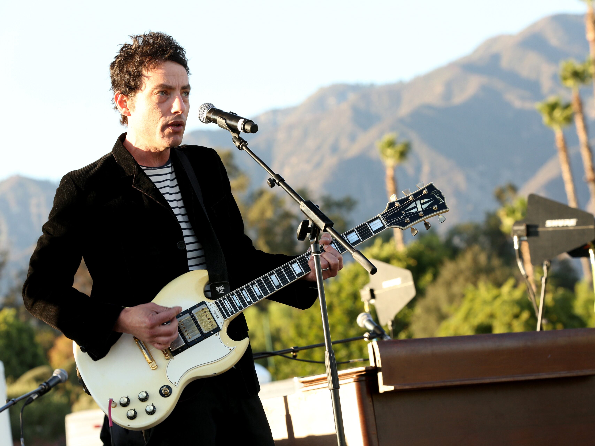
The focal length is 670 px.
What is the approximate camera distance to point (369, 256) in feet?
92.9

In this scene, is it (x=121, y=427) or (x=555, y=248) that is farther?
(x=555, y=248)

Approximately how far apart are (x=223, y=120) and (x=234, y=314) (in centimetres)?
86

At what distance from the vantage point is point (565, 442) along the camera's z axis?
3041mm

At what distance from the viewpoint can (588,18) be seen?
32.1 meters

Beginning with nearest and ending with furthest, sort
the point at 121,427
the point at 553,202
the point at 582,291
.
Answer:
the point at 121,427 → the point at 553,202 → the point at 582,291

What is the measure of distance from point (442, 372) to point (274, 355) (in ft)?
4.23

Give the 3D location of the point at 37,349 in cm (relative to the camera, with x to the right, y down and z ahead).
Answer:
(-1369, 666, 3578)

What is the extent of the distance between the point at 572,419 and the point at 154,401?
1.89 meters

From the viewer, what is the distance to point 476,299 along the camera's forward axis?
18618mm

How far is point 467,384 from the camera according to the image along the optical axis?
2950 mm

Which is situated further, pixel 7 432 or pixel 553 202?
pixel 7 432

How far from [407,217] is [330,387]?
1.04 metres

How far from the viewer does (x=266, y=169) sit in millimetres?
2935

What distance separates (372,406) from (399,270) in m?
2.81

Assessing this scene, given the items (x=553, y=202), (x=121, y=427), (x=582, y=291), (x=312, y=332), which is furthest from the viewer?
(x=582, y=291)

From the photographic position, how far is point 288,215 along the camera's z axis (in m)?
68.4

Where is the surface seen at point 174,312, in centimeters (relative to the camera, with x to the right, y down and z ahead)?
(-51, 37, 279)

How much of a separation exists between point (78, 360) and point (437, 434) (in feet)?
5.07

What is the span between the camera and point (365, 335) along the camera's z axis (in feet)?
12.9

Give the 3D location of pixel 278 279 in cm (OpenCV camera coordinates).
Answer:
(-9, 26, 308)

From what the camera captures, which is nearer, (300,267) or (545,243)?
(300,267)

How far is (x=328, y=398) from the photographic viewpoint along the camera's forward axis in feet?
10.1
